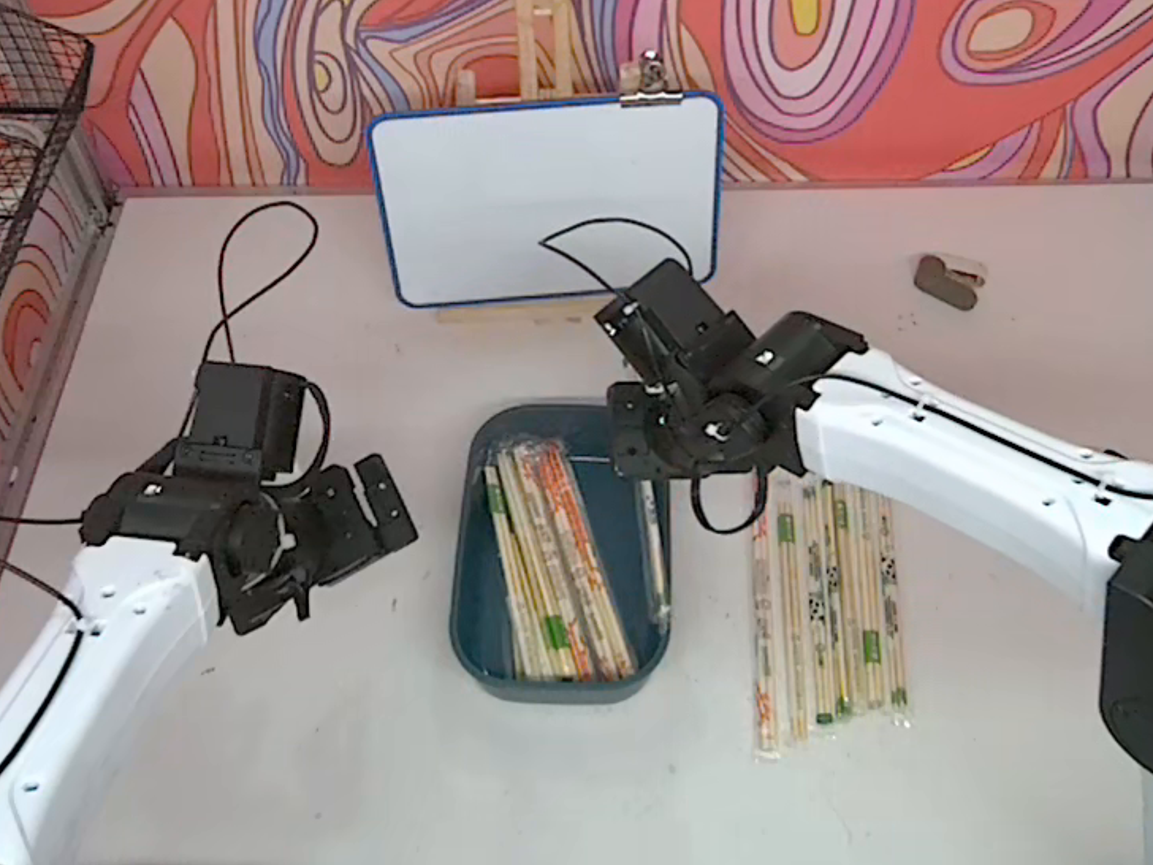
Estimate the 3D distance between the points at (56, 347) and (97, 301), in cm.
7.1
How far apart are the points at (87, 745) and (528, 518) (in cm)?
50.5
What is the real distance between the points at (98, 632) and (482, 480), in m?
0.470
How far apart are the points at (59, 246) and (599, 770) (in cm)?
77.4
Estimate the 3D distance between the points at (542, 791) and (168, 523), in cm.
40.9
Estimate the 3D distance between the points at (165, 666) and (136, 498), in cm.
9.2
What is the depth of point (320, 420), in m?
0.706
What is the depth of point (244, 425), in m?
0.653
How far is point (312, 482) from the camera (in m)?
0.768
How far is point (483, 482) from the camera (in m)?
0.968
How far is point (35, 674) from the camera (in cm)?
49.4
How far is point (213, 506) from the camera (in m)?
0.592
